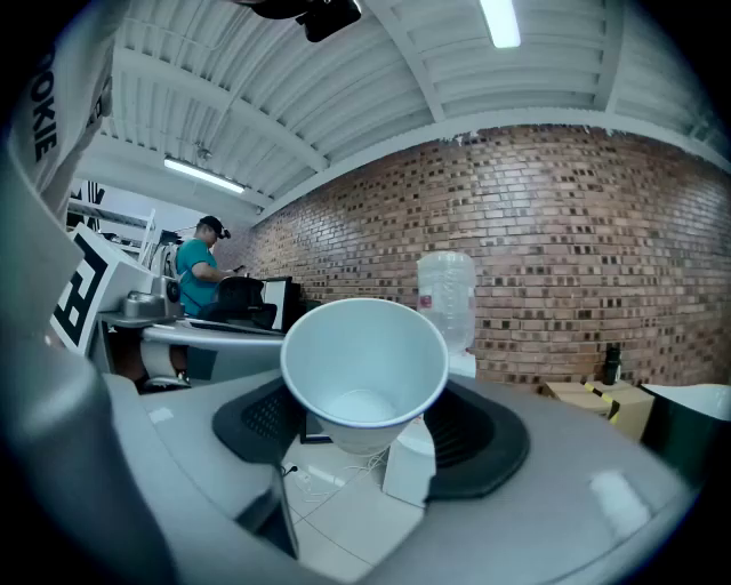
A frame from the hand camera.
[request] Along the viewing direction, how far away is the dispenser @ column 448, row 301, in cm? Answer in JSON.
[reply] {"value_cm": 63.5}
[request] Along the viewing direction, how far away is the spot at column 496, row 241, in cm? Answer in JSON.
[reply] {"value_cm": 84.1}
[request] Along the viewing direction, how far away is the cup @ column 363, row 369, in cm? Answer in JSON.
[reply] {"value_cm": 10.4}
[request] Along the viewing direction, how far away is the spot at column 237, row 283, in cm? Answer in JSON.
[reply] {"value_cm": 69.0}
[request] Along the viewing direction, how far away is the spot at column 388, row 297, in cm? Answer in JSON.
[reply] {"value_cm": 118.5}
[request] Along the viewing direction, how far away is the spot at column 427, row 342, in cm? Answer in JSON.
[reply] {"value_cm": 7.9}
